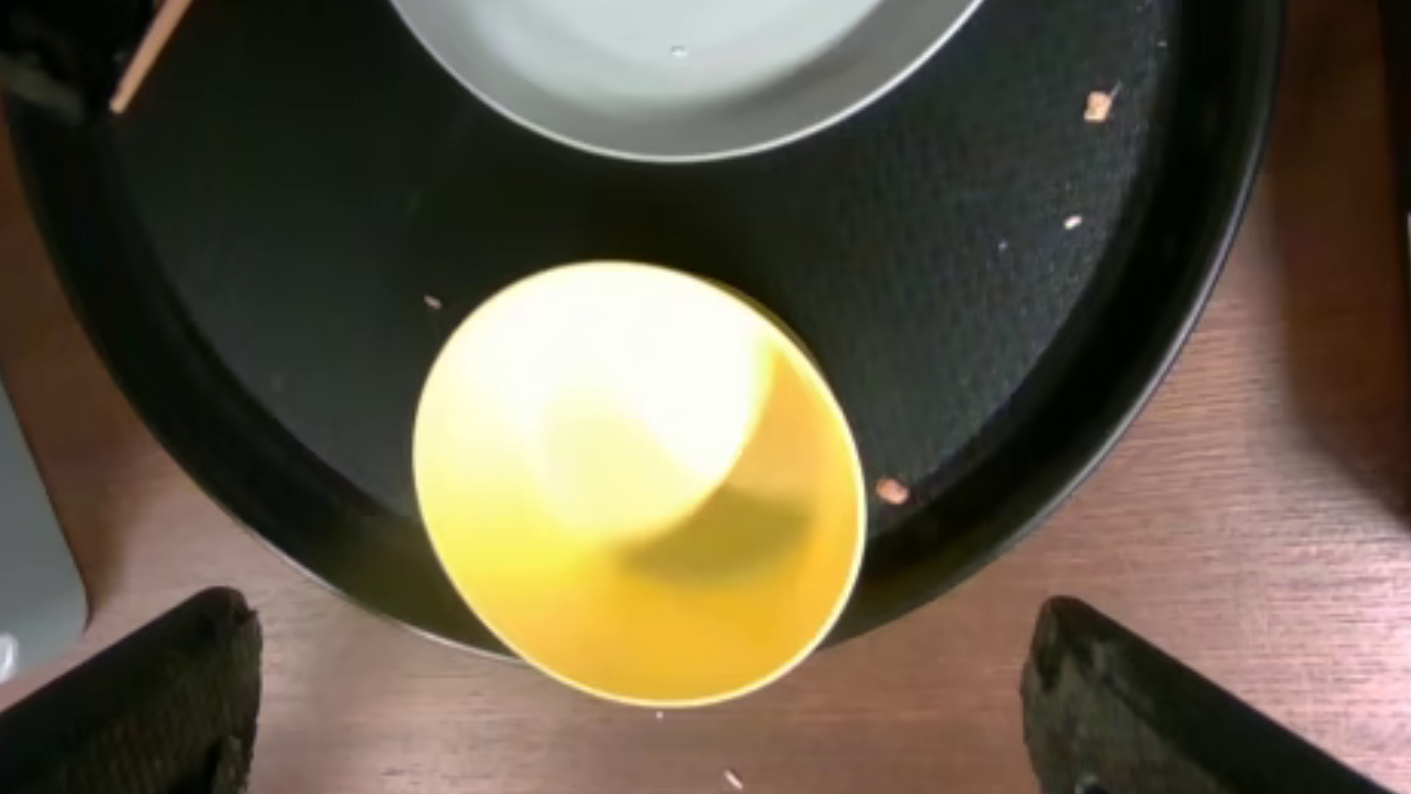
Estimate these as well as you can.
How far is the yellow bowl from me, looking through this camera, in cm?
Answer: Approximately 29.5 centimeters
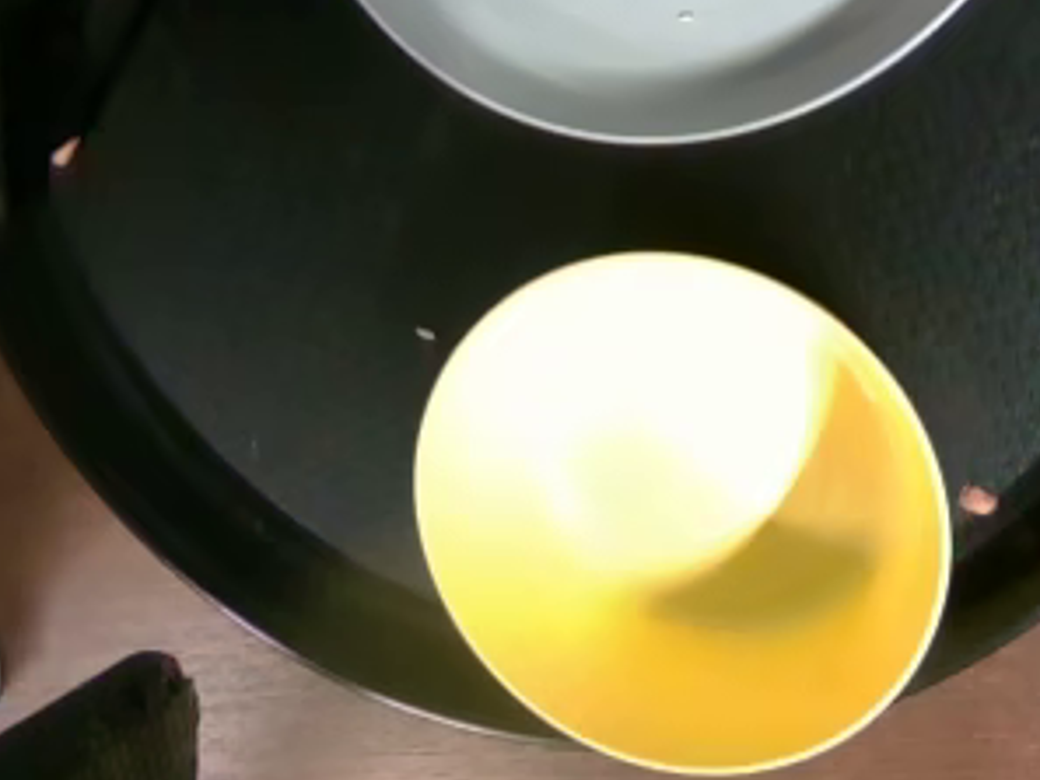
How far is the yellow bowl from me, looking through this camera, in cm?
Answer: Approximately 29.2 centimeters
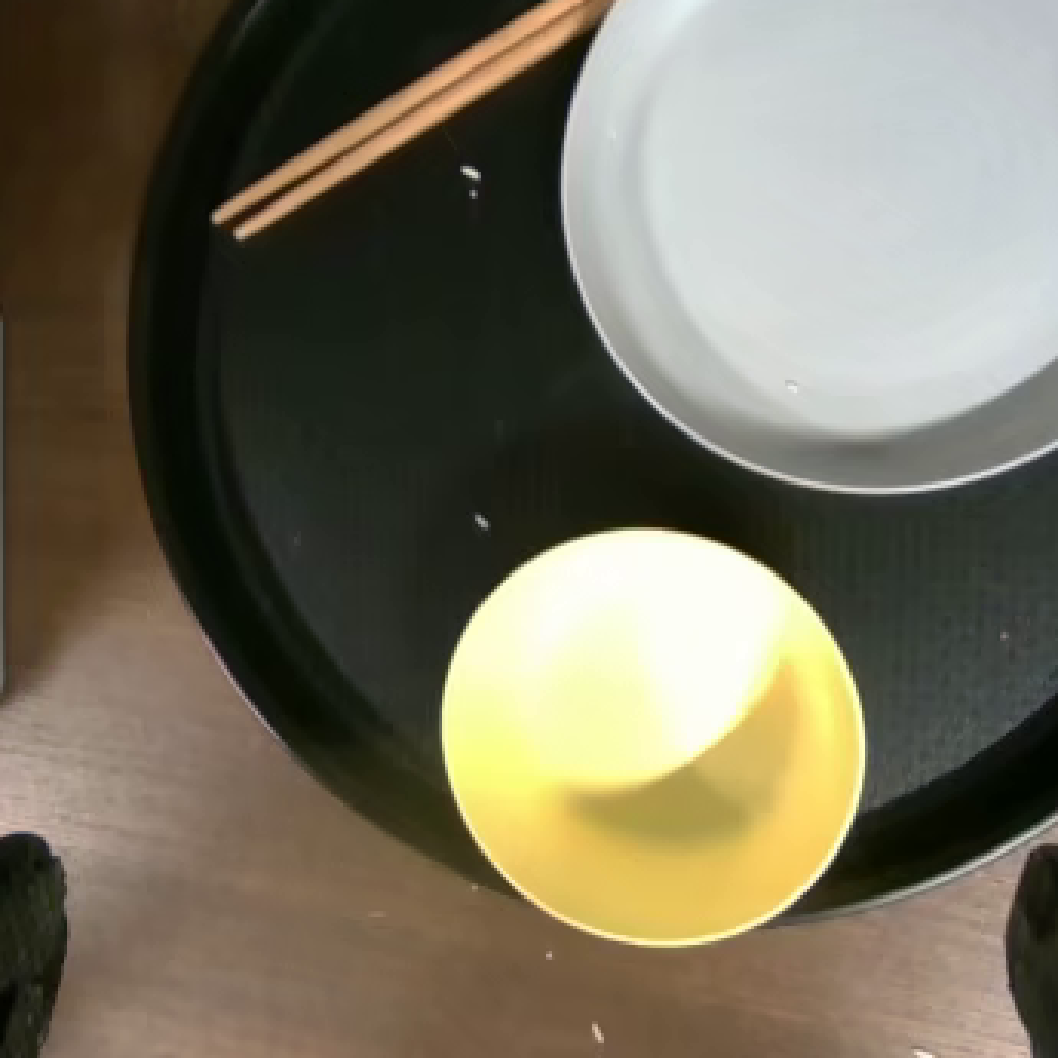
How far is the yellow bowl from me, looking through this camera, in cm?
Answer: Approximately 32.4 centimeters
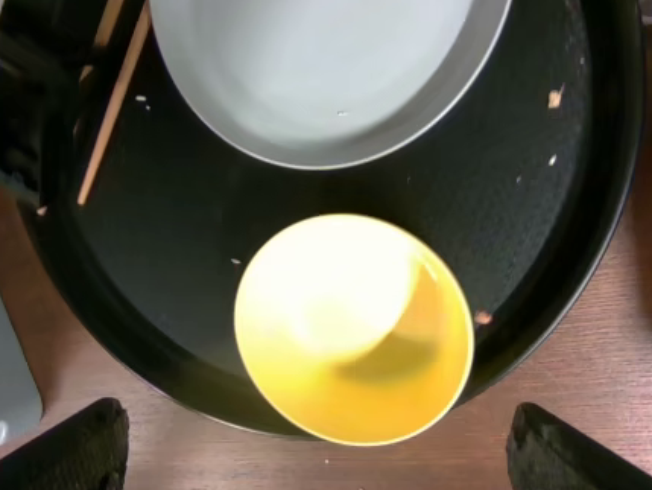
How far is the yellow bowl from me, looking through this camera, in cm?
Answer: Approximately 28.9 centimeters
